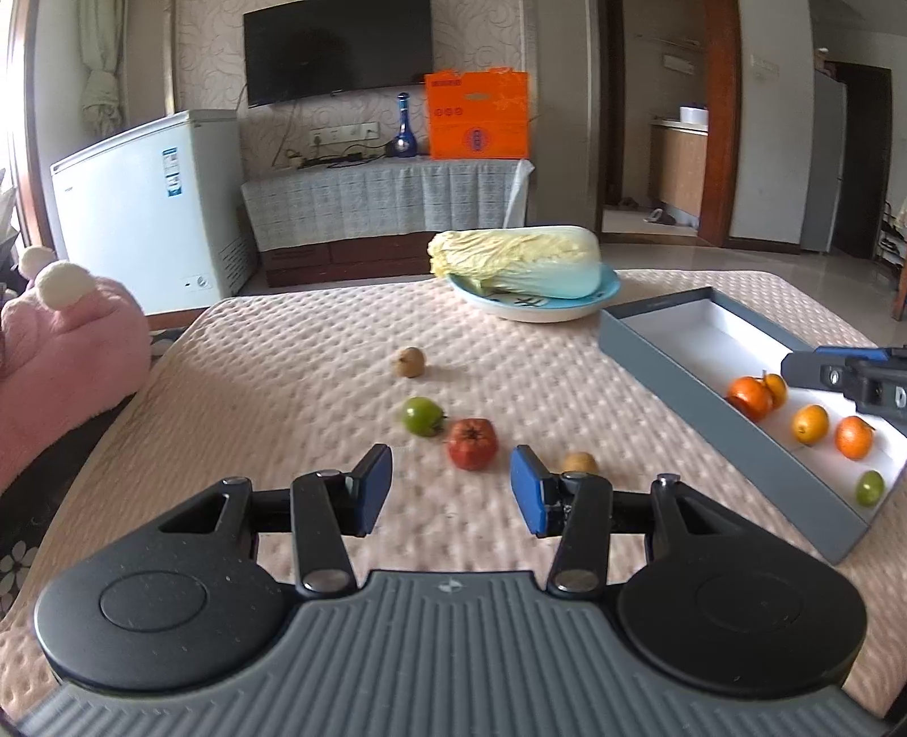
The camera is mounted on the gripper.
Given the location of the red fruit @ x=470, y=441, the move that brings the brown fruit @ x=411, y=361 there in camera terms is 46 mm to the right, 47 mm down and 102 mm back.
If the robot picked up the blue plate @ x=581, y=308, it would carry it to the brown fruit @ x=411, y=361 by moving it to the left in the frame.
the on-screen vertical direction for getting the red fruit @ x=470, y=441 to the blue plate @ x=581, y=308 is up
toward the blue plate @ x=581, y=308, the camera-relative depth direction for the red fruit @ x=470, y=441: farther
